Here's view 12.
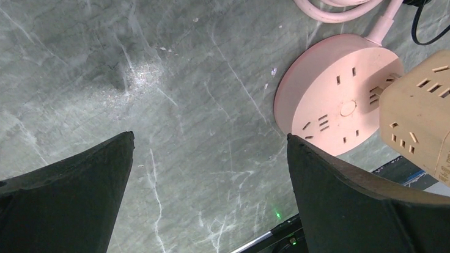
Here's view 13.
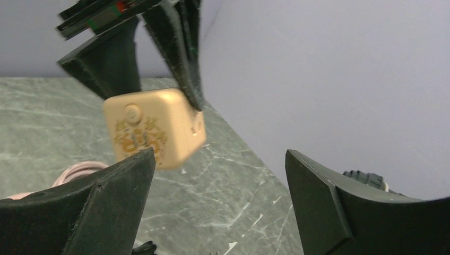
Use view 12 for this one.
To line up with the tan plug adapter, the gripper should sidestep right.
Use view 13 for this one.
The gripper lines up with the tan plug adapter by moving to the left.
